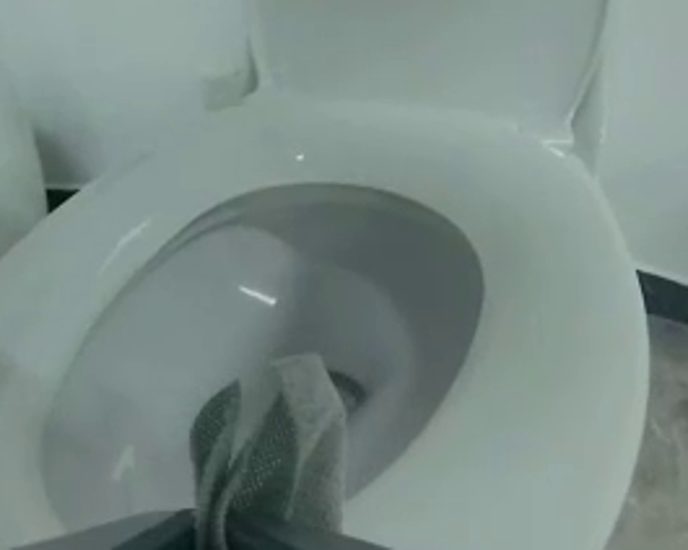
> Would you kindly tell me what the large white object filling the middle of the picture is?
It is a white toilet.
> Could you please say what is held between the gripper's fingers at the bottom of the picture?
A greyish, textured piece of cloth or wipe is held between the gripper's fingers.
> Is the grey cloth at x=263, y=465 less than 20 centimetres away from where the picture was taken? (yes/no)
Yes.
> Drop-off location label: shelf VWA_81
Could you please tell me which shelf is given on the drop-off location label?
The label gives shelf VWA_81.
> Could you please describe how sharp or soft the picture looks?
The picture looks rather soft and slightly blurry, with little fine detail.
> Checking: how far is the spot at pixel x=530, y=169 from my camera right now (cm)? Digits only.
30.6
